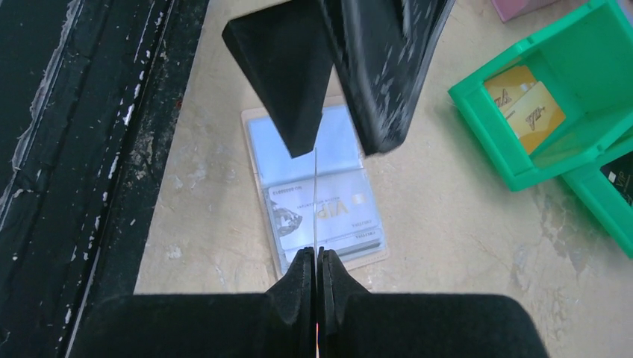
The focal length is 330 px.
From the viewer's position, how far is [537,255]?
1.120ft

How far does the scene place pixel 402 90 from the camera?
0.11 meters

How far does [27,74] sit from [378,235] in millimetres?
308

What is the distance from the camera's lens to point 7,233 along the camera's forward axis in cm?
23.1

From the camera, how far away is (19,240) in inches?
9.16

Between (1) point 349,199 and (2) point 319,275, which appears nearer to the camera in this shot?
(2) point 319,275

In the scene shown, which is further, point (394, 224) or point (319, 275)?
point (394, 224)

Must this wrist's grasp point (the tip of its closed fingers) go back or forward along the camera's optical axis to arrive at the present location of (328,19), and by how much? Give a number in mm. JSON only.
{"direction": "back", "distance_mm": 49}

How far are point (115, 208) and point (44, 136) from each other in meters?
0.07

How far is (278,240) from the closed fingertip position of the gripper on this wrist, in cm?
12.3

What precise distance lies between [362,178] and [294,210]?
0.07 meters

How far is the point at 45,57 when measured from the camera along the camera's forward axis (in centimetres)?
25.4

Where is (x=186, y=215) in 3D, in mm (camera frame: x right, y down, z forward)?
(-112, 27, 267)

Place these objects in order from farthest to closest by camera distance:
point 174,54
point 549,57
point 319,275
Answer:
1. point 549,57
2. point 174,54
3. point 319,275

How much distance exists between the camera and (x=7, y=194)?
233mm

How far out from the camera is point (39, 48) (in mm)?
253

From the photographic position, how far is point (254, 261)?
0.897 feet

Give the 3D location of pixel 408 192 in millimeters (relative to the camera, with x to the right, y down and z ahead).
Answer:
(85, 10, 317)

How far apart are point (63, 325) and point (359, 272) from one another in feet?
0.76

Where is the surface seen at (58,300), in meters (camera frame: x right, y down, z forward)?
(-0.192, 0.086, 0.234)

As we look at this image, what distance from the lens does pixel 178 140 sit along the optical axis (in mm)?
275

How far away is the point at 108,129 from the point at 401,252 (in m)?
0.28

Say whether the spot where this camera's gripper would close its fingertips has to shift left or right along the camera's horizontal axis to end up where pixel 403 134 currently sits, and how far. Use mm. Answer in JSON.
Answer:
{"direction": "right", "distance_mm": 31}

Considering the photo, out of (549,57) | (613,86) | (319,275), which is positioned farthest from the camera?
(549,57)

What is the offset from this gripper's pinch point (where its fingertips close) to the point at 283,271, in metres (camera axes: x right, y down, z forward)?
(-0.029, 0.037, 0.117)

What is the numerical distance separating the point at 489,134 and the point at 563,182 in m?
0.14

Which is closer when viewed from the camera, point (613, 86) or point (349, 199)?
point (349, 199)
